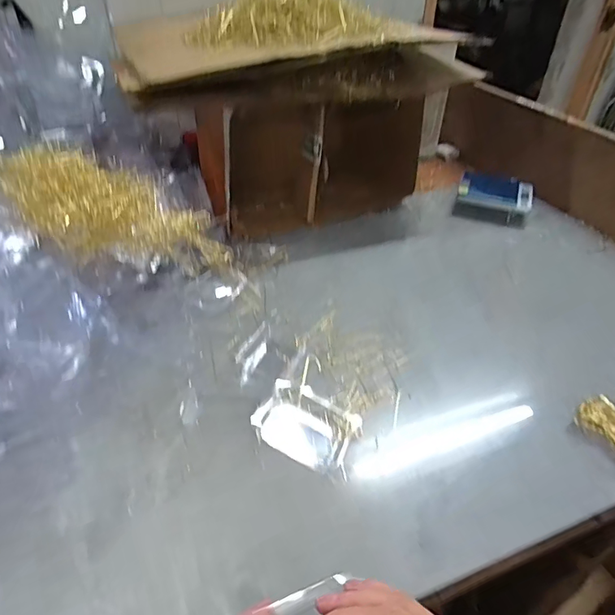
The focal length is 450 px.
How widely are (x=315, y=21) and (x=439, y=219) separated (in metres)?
0.392

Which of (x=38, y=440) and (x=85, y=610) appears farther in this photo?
(x=38, y=440)

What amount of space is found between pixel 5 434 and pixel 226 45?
1.765ft

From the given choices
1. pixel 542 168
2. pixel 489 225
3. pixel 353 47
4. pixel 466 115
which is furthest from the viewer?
pixel 466 115

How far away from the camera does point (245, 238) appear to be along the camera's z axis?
721mm

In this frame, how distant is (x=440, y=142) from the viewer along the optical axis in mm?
1167

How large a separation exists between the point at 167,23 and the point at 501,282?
2.157ft

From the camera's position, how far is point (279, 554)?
0.354 m

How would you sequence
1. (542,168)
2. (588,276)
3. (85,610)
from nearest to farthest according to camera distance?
(85,610)
(588,276)
(542,168)

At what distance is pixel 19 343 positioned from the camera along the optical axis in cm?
41.2

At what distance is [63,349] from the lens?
43.8 cm

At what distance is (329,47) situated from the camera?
24.55 inches

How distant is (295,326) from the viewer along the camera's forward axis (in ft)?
1.858

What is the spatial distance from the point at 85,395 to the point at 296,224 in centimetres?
45.8

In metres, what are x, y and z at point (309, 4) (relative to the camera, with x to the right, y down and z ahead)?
(0.003, -0.439, 0.652)

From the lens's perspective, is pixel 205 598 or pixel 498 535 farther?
pixel 498 535

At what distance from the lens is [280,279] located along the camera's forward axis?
2.132ft

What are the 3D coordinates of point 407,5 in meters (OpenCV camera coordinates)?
(0.253, -0.762, 1.133)

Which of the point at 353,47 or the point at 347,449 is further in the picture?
the point at 353,47

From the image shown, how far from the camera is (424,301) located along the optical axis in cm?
61.4

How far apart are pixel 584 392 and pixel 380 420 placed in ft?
0.763

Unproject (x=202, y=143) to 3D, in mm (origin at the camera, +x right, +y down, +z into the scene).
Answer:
(-199, -309, 849)

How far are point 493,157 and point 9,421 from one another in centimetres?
105.0
